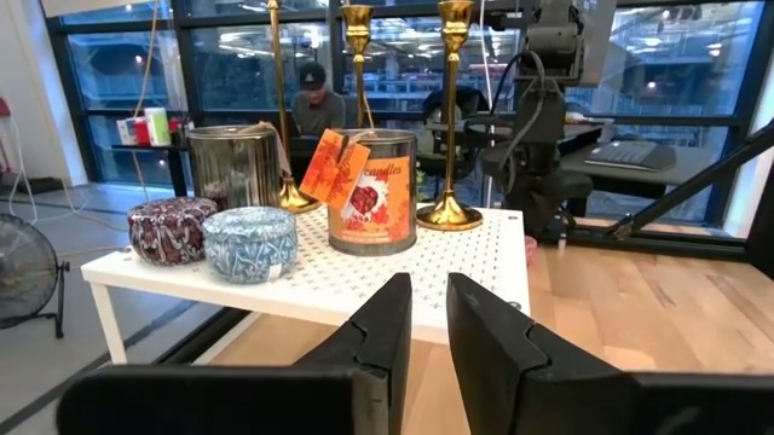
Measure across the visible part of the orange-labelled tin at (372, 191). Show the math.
Physical span ~ 9.8 cm
Edge pixels: (371, 255), (373, 130)
Apparent span = sqrt((373 - 371)**2 + (255 - 130)**2) = 125 px
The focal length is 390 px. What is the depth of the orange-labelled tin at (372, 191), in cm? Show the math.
Depth = focal length * physical span / apparent span = 390 * 9.8 / 125 = 30.6 cm
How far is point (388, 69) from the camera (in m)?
3.42
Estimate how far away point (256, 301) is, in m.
0.26
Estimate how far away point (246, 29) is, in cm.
338.2
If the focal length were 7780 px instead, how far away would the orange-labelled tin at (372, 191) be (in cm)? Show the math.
Depth = focal length * physical span / apparent span = 7780 * 9.8 / 125 = 610.0 cm
